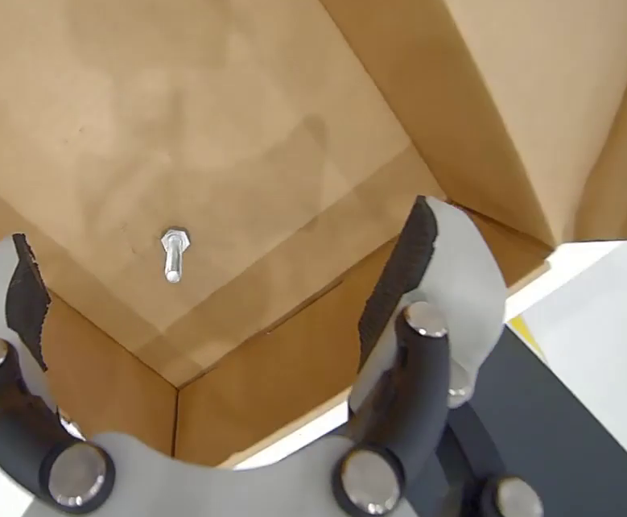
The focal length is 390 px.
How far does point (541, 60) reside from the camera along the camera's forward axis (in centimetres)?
15.0

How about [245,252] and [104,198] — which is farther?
[245,252]

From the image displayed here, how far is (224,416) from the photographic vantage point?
211mm

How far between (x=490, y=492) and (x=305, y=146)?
15.2 centimetres

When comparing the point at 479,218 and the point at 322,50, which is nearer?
the point at 322,50

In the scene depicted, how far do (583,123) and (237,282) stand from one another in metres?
0.179

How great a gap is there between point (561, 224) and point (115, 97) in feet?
0.645

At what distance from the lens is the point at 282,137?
18.5 centimetres

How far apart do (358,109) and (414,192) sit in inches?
2.25

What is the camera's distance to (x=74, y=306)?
202mm

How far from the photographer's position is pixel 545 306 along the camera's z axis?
4.479 ft

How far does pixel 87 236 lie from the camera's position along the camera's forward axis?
0.185m

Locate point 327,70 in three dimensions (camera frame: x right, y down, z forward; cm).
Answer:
(0.6, -8.6, 17.5)

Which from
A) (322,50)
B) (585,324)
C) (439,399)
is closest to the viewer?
(439,399)

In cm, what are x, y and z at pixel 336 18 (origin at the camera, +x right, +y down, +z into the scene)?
(1.0, -10.3, 16.2)

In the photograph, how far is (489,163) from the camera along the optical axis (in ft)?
0.534

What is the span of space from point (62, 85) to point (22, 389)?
14.3cm

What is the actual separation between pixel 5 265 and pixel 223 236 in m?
0.120

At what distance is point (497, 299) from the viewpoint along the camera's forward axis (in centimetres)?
9.8

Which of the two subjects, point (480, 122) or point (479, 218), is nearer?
point (480, 122)

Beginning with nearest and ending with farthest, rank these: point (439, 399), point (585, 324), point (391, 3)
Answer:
point (439, 399) < point (391, 3) < point (585, 324)

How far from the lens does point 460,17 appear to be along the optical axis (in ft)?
0.388

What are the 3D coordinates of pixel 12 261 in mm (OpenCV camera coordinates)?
(-81, 2, 90)
